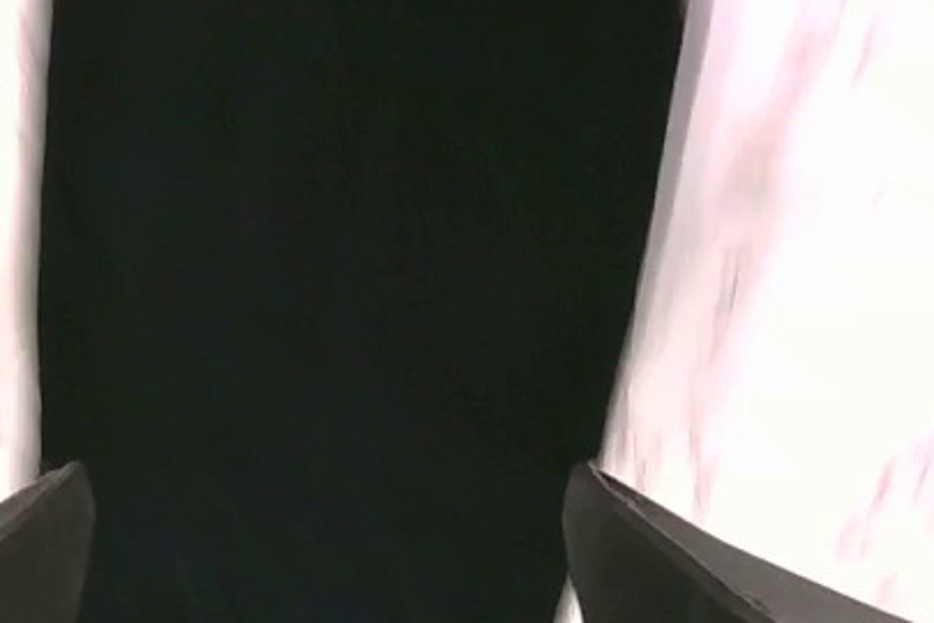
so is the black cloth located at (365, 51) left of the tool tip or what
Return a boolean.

false

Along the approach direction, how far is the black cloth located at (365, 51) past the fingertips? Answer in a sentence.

The forward distance from the fingertips along the gripper's pointing direction to the black cloth located at (365, 51) is 15.9cm.

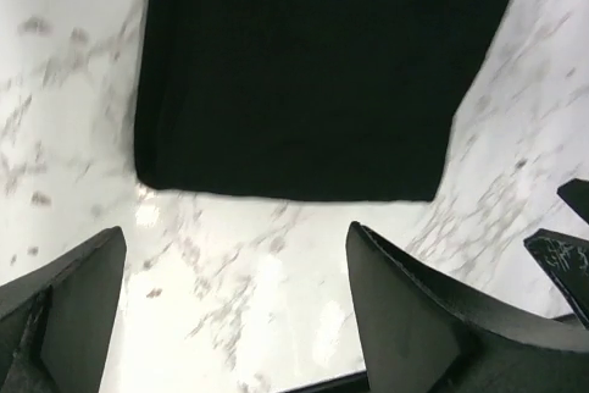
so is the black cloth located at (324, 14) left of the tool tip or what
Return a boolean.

false

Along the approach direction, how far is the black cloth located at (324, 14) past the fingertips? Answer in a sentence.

The forward distance from the fingertips along the gripper's pointing direction to the black cloth located at (324, 14) is 15.9cm.

